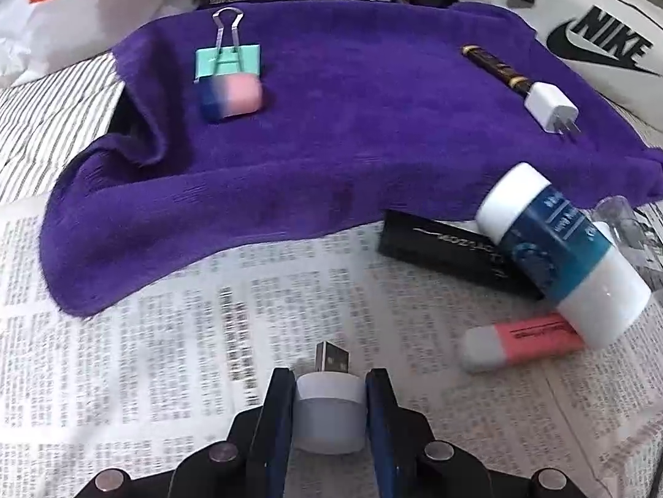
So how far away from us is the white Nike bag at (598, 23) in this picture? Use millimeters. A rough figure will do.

233 mm

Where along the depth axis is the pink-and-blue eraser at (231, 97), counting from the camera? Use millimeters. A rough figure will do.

183 mm

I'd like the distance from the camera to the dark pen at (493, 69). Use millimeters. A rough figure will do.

253 mm

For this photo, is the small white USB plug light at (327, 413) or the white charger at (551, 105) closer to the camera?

the small white USB plug light

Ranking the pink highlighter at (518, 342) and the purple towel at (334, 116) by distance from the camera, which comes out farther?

the purple towel

